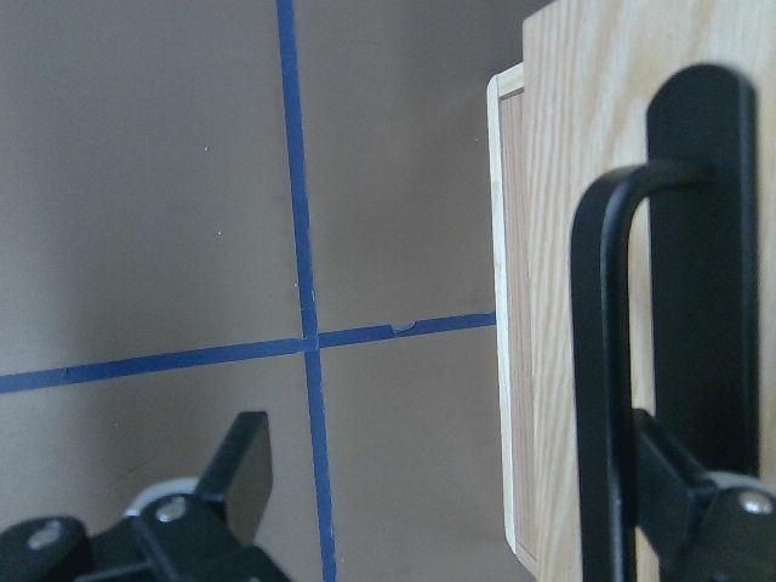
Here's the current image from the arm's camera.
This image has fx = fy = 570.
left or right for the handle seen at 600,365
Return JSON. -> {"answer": "right"}
